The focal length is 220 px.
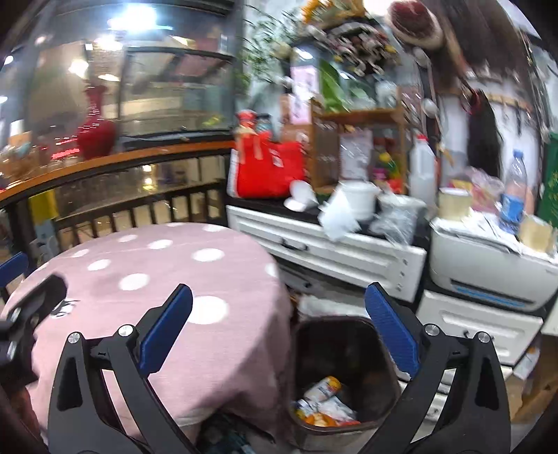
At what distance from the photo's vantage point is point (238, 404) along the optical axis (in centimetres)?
19.1

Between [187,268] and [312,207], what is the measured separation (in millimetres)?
429

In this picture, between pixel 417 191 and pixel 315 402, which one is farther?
pixel 417 191

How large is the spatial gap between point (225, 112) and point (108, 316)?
3.564 feet

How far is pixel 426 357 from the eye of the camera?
0.049 metres

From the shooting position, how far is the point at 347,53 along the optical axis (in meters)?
0.610

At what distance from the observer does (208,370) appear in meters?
0.186

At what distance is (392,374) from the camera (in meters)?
0.295

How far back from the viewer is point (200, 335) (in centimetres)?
23.9

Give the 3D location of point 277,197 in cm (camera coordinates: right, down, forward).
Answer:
(-0.9, -11.1, 79.6)

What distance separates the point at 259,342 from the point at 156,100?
1.056m

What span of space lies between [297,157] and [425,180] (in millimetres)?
499

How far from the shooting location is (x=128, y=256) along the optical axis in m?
0.465

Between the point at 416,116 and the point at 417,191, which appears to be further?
the point at 416,116

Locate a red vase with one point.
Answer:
[96,129]

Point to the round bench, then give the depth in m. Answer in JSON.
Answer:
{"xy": [157, 279], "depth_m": 0.364}

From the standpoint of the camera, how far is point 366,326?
1.471ft

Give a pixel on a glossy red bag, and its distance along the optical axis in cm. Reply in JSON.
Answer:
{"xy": [269, 168], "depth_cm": 75.7}

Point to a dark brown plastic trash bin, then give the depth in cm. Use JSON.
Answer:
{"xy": [349, 349], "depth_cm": 48.6}

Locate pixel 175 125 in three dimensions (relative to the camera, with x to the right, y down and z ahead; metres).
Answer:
(-0.514, -0.502, 0.886)

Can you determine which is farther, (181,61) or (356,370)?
(181,61)
